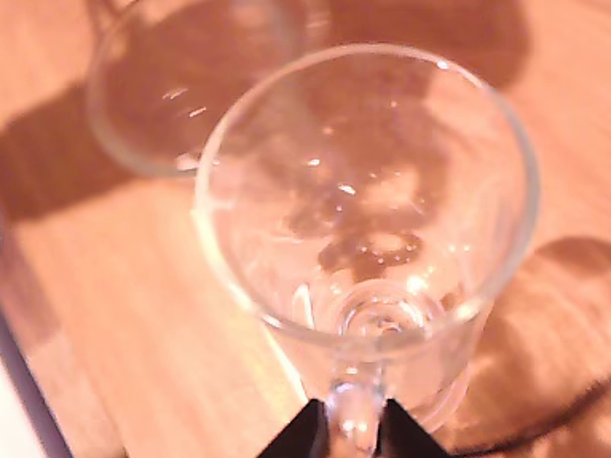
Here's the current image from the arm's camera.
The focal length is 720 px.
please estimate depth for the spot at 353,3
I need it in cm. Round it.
33 cm.
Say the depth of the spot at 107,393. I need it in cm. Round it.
31 cm.
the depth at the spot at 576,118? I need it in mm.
293 mm.
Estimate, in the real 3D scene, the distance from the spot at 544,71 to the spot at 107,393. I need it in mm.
229 mm.
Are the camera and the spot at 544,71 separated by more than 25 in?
Nope.
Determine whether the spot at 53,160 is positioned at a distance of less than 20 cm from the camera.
Nope.
